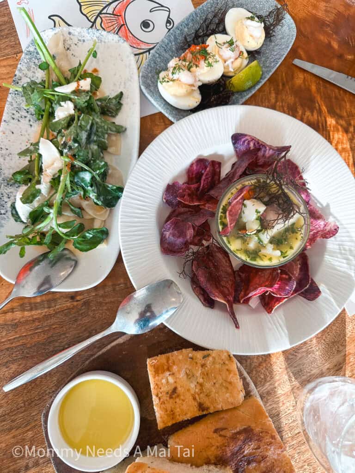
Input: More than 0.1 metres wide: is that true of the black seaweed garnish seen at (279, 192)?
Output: No
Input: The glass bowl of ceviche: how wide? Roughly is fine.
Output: Approximately 0.10 metres.
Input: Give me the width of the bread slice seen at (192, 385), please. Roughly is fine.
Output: Looks like 0.09 metres.
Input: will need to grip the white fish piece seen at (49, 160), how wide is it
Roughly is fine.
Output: I'd estimate 0.02 metres.
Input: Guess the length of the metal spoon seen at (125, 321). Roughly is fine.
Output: around 0.20 metres
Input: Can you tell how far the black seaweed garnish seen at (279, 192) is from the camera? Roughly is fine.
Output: Looks like 0.44 metres.
